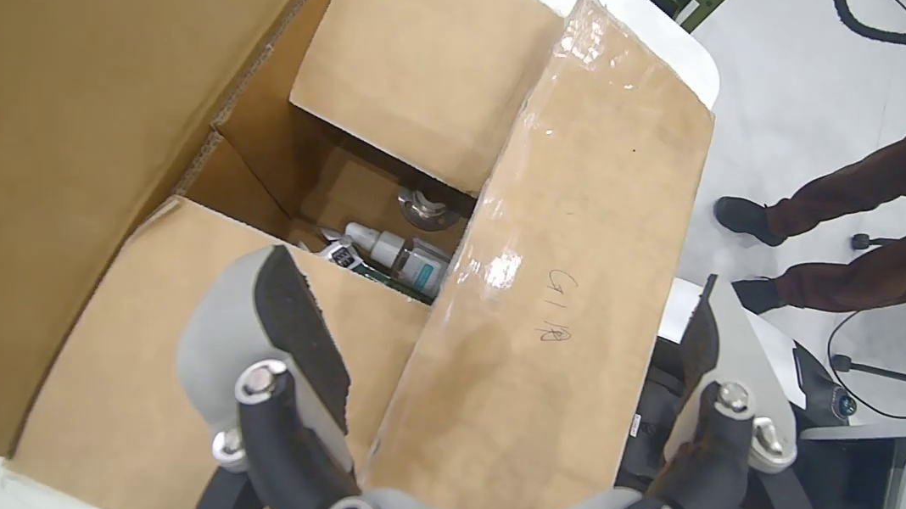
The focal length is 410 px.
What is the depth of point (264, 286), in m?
0.091
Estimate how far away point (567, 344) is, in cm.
20.1
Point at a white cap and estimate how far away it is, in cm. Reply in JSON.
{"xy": [382, 244], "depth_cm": 31.4}
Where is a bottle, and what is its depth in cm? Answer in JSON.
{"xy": [420, 265], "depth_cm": 31.5}
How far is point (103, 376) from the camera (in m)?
0.142
